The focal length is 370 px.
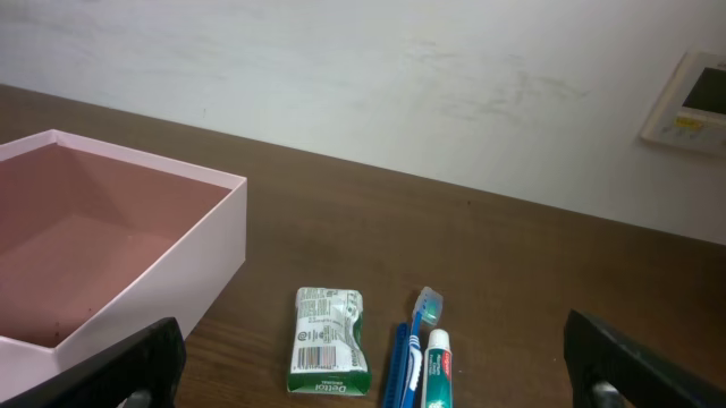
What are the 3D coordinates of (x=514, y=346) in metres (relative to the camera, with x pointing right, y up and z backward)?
(0.141, -0.131, -0.334)

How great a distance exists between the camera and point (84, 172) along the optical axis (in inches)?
13.82

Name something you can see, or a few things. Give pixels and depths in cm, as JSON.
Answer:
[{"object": "white wall panel", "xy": [686, 102], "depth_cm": 51.8}]

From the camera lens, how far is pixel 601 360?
0.258ft

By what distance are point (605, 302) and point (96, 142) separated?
0.556 metres

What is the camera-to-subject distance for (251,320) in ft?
1.003

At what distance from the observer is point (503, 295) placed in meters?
0.395

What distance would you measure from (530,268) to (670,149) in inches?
12.93

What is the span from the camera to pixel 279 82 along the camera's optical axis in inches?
23.25

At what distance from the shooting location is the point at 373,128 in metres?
0.605

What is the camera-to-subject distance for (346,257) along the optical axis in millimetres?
402

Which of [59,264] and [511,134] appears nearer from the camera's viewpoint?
[59,264]

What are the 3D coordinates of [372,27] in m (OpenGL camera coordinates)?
(0.019, 0.255, -0.534)

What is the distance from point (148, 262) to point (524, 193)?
558 mm

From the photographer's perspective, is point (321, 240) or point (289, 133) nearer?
point (321, 240)

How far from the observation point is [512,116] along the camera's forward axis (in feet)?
1.854

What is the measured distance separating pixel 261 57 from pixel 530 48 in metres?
0.400

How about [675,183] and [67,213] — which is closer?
[67,213]
